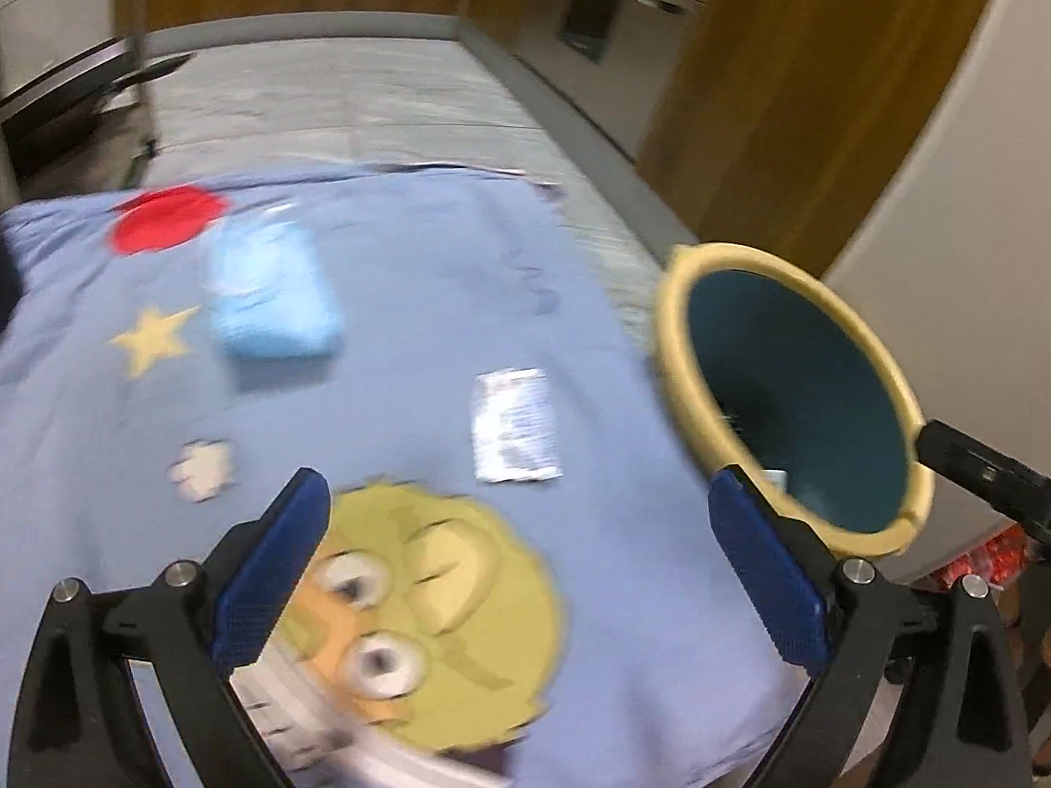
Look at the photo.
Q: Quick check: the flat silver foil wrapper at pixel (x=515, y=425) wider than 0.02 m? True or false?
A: true
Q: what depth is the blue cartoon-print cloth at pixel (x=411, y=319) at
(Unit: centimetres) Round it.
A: 25 cm
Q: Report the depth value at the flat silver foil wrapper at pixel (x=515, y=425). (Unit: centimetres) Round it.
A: 22 cm
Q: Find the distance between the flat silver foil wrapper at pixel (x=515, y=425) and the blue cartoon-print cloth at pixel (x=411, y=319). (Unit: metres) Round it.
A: 0.08 m
